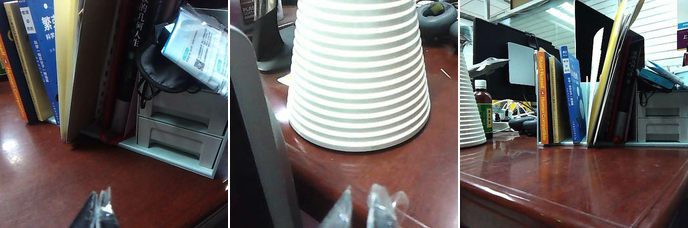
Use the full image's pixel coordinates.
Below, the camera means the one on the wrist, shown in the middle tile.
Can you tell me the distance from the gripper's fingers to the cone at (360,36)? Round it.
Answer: 18 cm
